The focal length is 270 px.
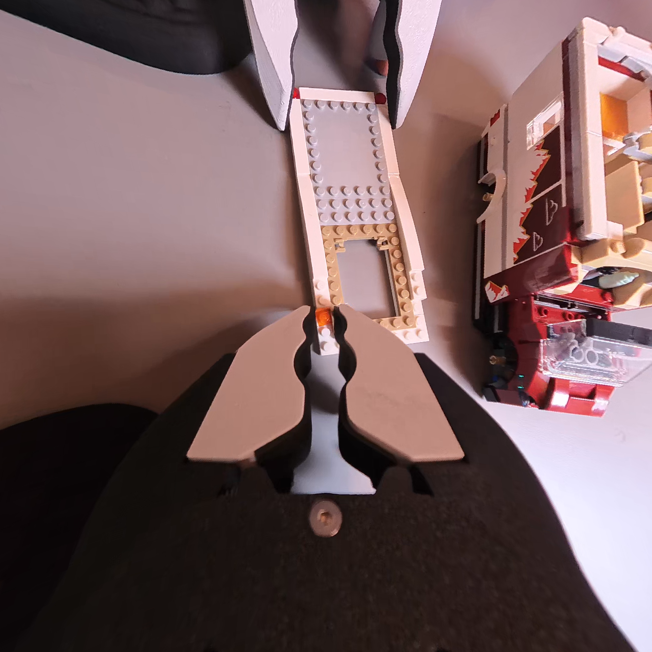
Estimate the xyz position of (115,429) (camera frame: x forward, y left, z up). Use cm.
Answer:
(11.6, 8.9, -4.4)

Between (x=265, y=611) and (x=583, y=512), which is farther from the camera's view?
(x=583, y=512)

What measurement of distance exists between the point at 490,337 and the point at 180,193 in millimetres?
199

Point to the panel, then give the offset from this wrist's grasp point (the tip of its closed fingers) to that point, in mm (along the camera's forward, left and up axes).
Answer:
[345,155], offset (22, -12, 95)

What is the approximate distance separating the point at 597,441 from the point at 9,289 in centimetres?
33.8

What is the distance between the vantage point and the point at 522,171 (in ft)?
0.49

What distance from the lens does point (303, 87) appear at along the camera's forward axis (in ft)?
0.54

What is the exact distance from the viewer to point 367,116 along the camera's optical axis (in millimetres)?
172

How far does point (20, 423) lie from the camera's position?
0.379 ft

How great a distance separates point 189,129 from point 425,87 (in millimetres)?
162

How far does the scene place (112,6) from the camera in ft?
0.45

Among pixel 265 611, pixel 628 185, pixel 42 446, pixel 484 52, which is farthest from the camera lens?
pixel 484 52

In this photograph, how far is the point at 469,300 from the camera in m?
0.17

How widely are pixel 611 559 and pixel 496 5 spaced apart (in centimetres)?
40.1

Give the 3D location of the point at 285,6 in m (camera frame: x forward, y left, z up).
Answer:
(0.128, 0.019, 0.150)

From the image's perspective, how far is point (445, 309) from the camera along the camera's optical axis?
17.0 cm

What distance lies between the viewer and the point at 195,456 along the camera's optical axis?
0.06 metres

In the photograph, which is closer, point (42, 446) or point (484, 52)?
point (42, 446)
